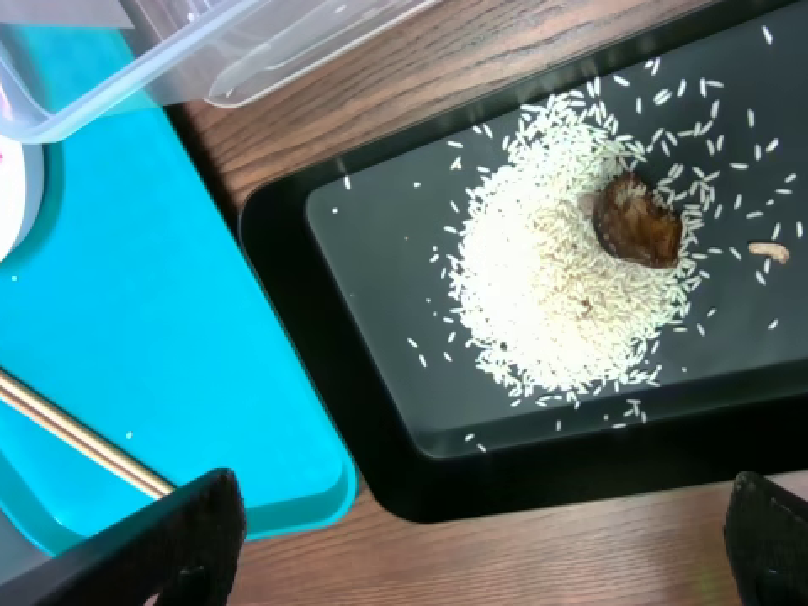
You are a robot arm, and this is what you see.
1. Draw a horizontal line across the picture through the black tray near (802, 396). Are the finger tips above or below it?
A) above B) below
B
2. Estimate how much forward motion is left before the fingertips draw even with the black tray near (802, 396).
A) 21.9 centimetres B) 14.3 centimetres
B
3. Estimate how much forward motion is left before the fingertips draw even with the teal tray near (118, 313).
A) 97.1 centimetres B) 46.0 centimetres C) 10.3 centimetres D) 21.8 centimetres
D
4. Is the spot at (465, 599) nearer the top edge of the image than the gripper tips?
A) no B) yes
A
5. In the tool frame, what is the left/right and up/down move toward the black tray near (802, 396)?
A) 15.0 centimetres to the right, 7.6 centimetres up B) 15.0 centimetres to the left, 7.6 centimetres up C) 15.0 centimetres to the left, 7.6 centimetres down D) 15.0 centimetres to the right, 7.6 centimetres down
D
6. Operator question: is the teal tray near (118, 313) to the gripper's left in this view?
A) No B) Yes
B
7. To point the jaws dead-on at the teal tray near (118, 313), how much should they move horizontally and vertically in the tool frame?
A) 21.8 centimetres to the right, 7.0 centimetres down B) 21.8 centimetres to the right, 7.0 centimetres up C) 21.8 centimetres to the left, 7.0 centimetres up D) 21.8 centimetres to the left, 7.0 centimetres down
D
